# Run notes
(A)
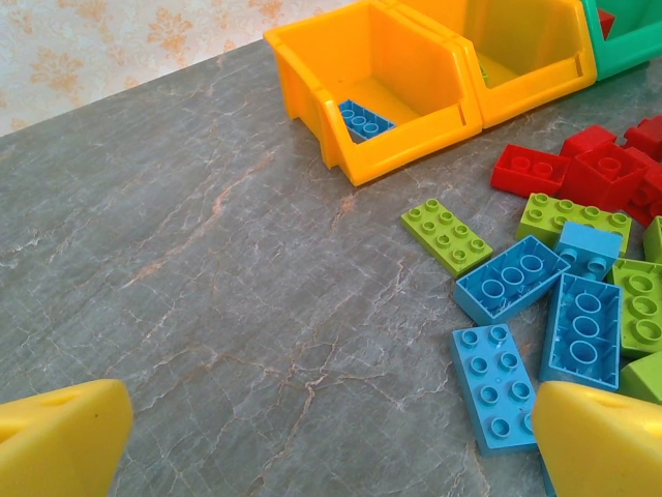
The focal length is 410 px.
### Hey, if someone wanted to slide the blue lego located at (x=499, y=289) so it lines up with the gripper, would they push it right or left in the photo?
Left

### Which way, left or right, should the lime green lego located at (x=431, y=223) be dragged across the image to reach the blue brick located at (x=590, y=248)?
Right

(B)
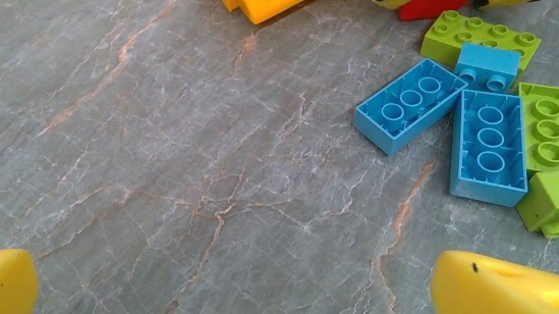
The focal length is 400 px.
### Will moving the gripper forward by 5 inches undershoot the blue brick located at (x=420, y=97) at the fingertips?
Yes

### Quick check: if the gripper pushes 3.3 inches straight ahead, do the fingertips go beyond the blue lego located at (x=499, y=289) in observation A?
No

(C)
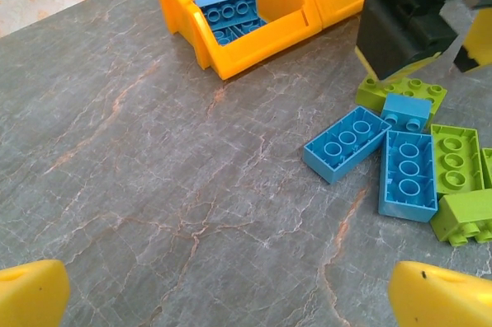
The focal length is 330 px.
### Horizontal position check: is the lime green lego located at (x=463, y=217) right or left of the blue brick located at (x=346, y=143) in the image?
Right

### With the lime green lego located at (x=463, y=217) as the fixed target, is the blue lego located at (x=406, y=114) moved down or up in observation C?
Down

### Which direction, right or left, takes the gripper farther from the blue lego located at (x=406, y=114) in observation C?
Left

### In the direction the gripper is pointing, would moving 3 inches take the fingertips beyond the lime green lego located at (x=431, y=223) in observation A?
No

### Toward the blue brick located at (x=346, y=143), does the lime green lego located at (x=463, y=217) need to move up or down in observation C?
Up

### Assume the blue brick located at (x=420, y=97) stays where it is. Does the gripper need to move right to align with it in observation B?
Yes

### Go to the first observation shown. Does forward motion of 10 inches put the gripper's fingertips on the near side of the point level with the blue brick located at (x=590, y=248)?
No

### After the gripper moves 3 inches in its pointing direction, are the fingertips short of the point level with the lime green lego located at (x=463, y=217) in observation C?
Yes

